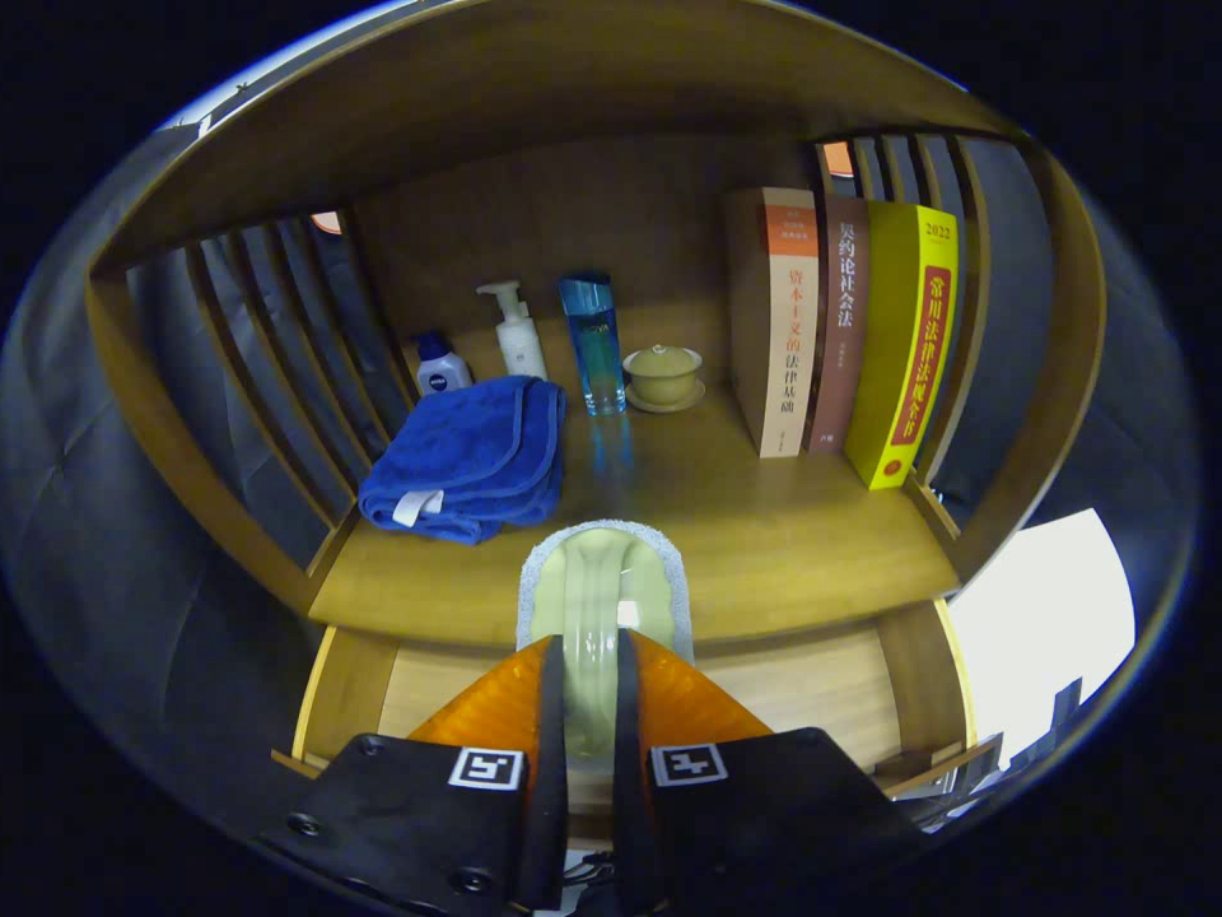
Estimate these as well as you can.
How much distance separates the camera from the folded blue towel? approximately 13.6 in
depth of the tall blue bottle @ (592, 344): approximately 16.6 in
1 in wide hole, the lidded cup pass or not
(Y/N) N
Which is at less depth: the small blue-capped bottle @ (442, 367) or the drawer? the drawer
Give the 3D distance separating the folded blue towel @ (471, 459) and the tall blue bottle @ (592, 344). approximately 7.6 in
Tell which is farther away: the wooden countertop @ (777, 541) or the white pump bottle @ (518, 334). the white pump bottle
